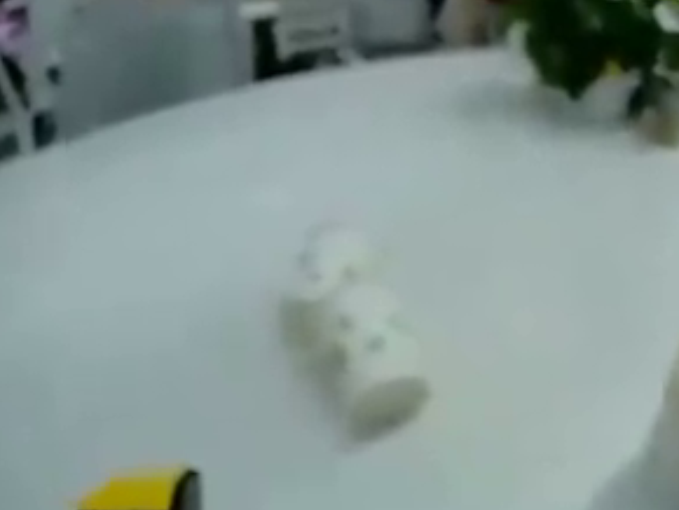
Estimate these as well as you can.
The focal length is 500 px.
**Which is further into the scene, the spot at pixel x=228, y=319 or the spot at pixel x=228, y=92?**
the spot at pixel x=228, y=92

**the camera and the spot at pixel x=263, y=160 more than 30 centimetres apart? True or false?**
true

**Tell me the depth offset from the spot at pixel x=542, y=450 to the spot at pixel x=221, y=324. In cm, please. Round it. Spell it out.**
fourteen centimetres

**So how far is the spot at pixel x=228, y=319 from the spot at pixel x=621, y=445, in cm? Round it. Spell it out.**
thirty-three centimetres

